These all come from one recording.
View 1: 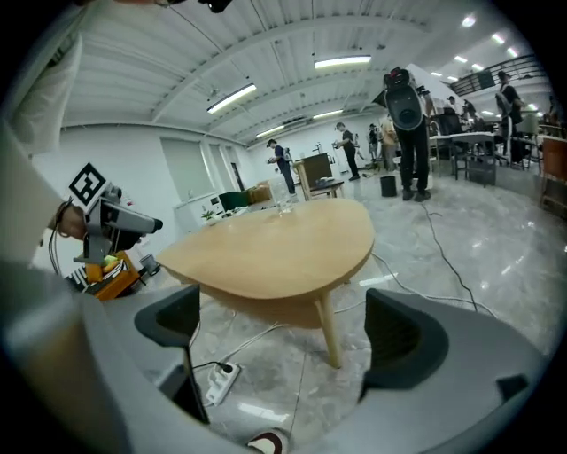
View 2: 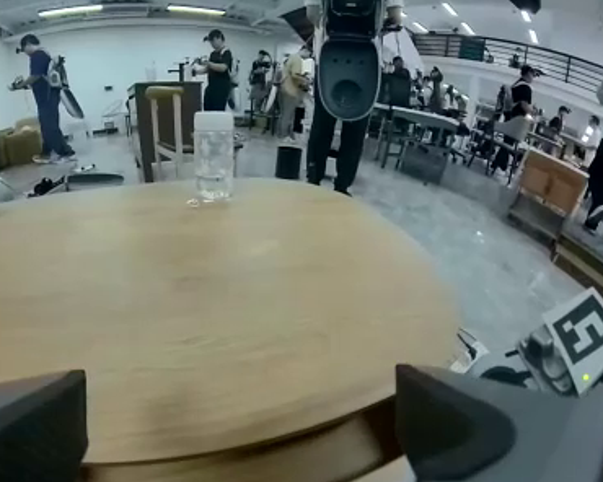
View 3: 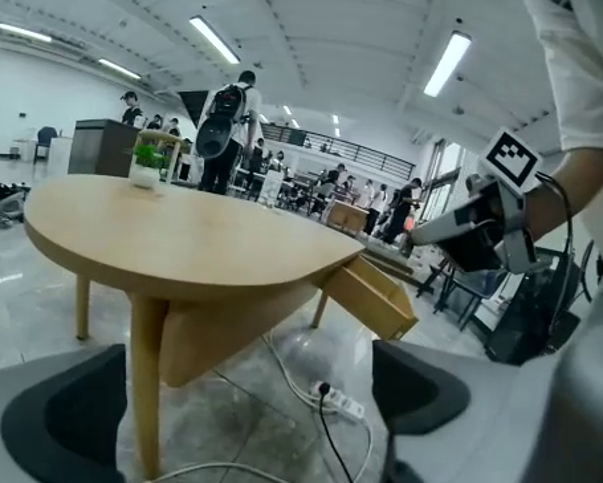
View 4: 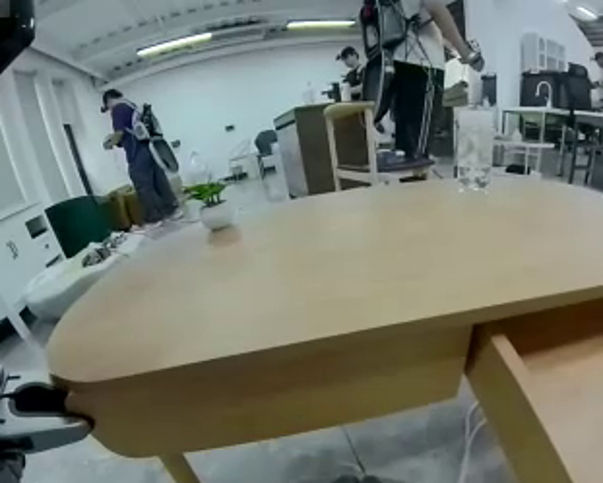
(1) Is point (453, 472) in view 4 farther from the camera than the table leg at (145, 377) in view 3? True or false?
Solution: true
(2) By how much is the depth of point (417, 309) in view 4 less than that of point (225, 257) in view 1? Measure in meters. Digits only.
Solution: 0.11
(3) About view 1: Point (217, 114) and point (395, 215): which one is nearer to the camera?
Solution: point (395, 215)
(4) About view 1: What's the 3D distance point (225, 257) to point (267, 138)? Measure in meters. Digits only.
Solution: 6.02
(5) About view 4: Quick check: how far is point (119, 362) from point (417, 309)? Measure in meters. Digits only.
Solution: 0.25
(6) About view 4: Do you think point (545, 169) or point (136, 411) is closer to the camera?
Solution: point (136, 411)
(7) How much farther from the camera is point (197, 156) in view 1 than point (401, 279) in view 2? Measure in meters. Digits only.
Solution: 2.97
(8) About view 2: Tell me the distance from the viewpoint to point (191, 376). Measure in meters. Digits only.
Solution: 0.15
